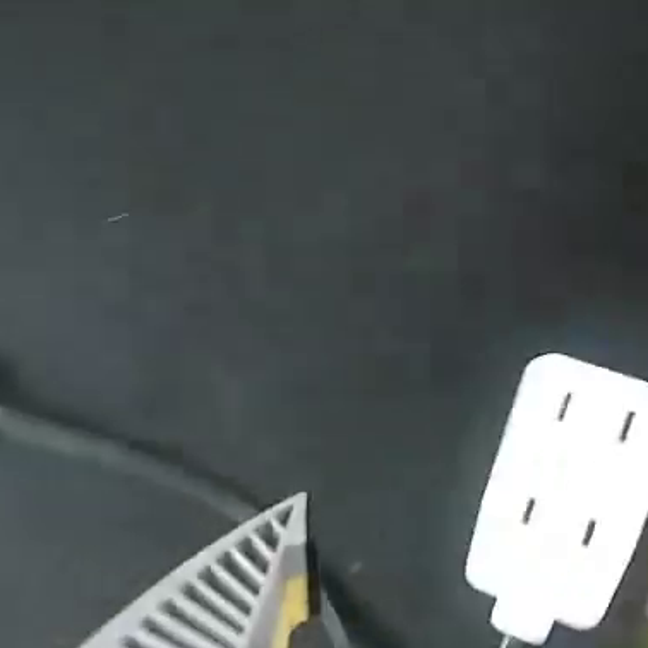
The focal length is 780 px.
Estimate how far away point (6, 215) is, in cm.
20.7
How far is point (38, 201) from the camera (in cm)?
20.5
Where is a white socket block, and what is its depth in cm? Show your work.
Location: (576, 494)
Edge pixels: (522, 638), (610, 373)
Apparent size = sqrt((610 - 522)^2 + (638 - 373)^2) = 279 px
True size: about 6.0 cm
Distance from the camera = focal length * true size / apparent size = 780 * 6.0 / 279 = 16.8 cm
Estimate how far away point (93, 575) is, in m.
0.19
